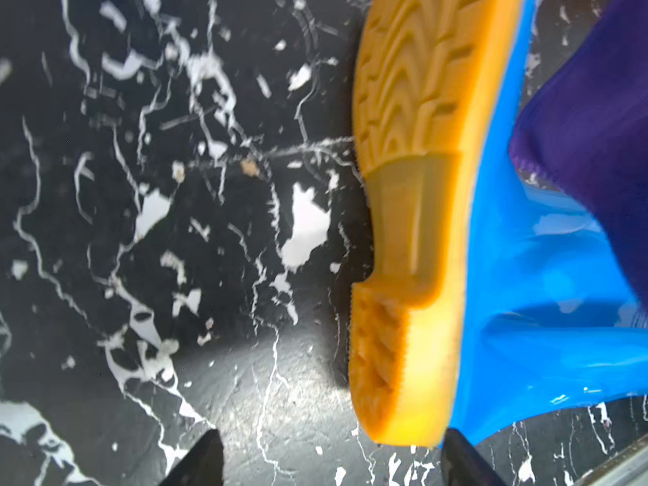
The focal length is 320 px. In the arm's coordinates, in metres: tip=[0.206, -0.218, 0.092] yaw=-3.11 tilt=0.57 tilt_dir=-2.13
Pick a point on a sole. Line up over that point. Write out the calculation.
Sole: at (442, 28)
Where the gripper would land: (282, 366)
Error right in the image ≈ 0.047 m
Error up in the image ≈ 0.133 m
Image right, in the arm's axes = (cos(yaw), sin(yaw)) = (cos(-3.11), sin(-3.11)) = (-1.000, -0.032)
Image up, in the arm's axes = (-sin(yaw), cos(yaw)) = (0.032, -1.000)
Move = error right * image right + error up * image up = 0.047 * (-1.000, -0.032) + 0.133 * (0.032, -1.000) = (-0.043, -0.135) m
Goal = tip + move = (0.206, -0.218) + (-0.043, -0.135) = (0.163, -0.353) m
Length of the move = sqrt((-0.043)^2 + (-0.135)^2) = 0.142 m
Lined up before moving (within 0.02 m)? 0.142 >= 0.02, so no
